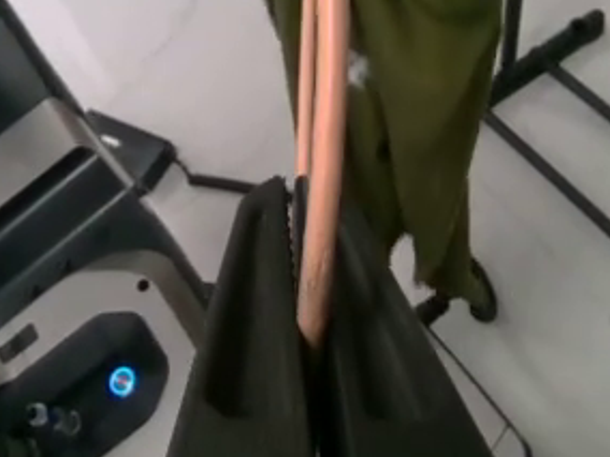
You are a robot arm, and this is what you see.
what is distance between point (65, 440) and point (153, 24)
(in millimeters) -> Around 1184 mm
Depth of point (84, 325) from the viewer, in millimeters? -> Around 381 mm
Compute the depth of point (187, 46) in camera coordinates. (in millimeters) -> Around 1362 mm
